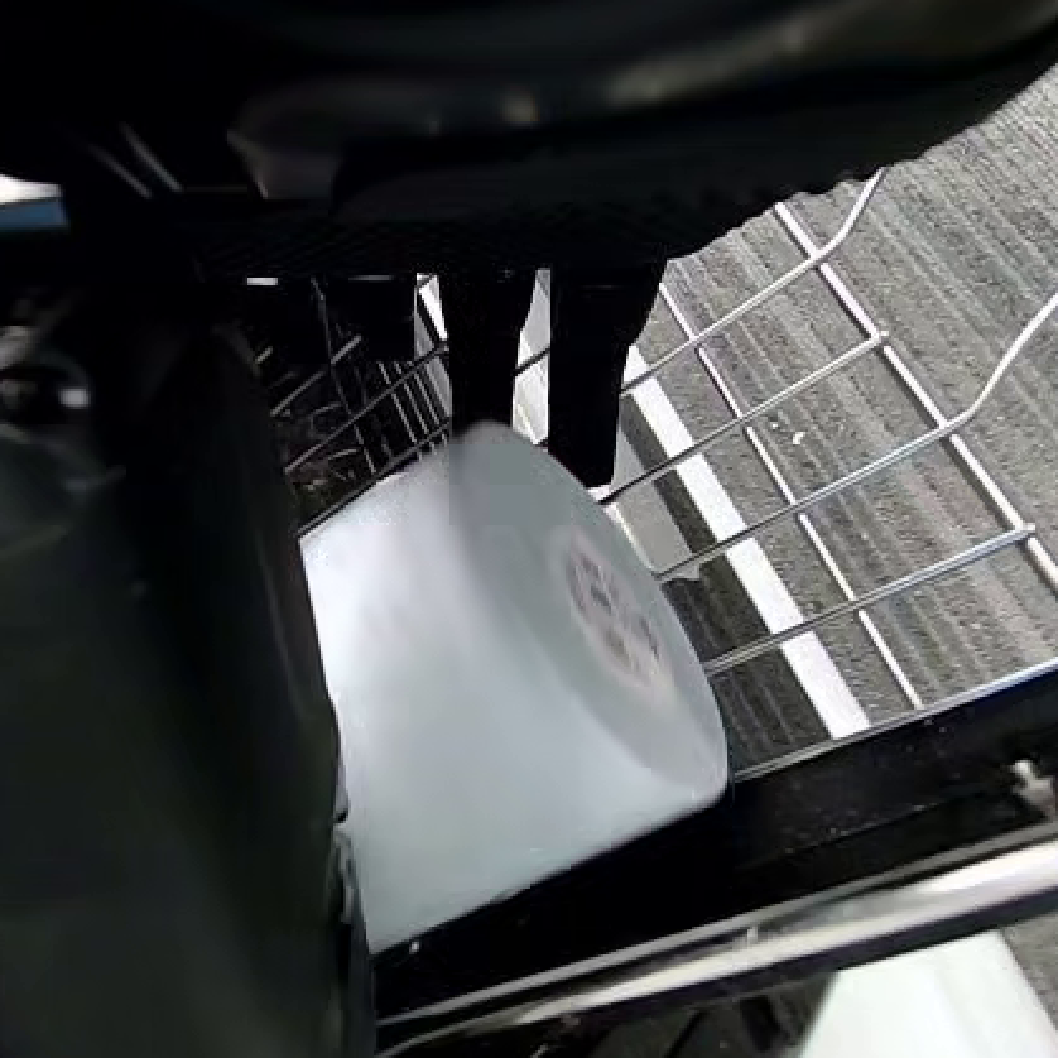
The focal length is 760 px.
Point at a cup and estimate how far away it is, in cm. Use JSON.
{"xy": [488, 665], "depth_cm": 8.9}
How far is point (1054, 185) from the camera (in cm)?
49.8
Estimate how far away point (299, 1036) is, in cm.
7.0
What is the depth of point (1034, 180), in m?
0.51
